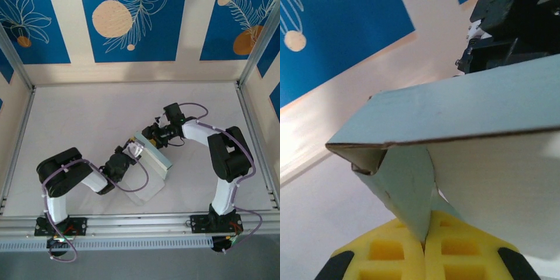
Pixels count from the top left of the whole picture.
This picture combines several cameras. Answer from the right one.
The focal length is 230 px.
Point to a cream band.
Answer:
(300,134)

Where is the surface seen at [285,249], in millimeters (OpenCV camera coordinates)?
(-175, 144, 299)

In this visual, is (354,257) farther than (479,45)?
No

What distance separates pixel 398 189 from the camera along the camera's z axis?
0.07 meters

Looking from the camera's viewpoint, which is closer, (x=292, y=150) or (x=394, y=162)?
(x=394, y=162)

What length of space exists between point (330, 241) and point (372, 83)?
336mm

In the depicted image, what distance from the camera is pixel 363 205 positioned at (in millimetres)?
301

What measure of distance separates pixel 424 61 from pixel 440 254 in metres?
0.52

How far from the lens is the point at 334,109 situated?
48.9 centimetres

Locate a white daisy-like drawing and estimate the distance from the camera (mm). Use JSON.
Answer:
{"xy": [295, 40], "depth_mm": 426}

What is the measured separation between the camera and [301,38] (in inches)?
16.85

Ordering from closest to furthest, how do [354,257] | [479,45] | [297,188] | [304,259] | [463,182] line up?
[354,257], [463,182], [479,45], [304,259], [297,188]

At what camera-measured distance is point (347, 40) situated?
0.46 m

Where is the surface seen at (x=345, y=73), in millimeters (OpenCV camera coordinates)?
(-154, -139, 477)

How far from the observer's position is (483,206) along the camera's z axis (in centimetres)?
9.1

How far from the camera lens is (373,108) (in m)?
0.07

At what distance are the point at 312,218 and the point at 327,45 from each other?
0.32m

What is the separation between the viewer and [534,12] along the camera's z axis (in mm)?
84

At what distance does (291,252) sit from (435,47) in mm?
475
